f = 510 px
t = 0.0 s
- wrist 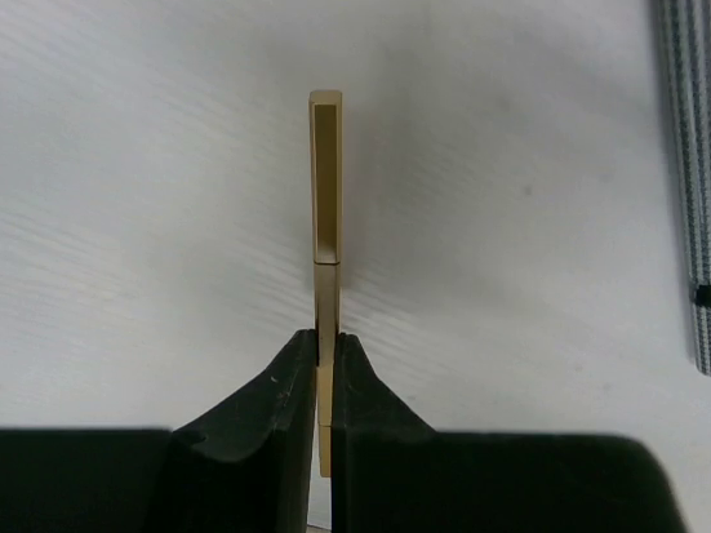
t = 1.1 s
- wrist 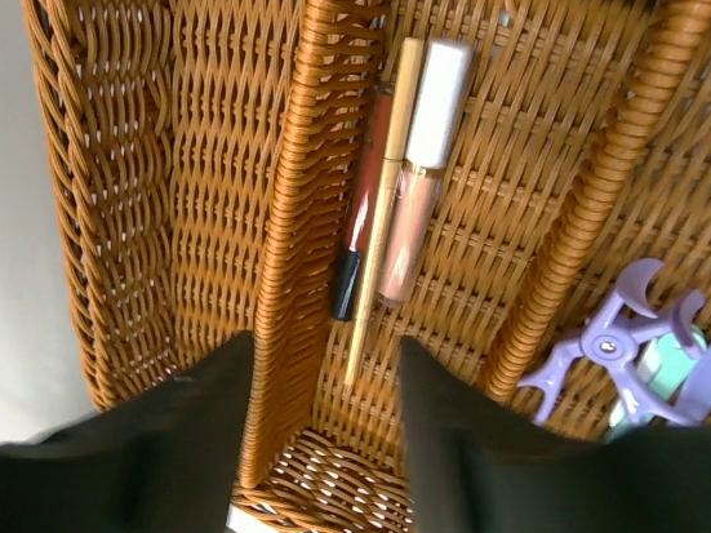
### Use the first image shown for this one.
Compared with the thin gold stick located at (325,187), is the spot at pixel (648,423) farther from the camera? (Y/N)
Y

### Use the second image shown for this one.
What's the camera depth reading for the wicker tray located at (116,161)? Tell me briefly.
Close to 21.4 centimetres.

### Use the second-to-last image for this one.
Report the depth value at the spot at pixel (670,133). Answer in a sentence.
It's roughly 12.1 centimetres from the lens.

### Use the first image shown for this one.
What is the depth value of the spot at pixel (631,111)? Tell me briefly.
11.8 centimetres, roughly.

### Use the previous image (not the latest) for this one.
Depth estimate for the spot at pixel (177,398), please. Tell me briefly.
Looks like 17.5 centimetres.

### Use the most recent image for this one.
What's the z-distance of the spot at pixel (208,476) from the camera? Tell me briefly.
9.8 centimetres or so.

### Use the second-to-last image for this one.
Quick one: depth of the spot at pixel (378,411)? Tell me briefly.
Close to 8.7 centimetres.

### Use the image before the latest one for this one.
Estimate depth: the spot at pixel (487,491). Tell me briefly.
3.2 centimetres or so.

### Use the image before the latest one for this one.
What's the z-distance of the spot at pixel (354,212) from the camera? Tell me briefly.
13.1 centimetres from the camera.

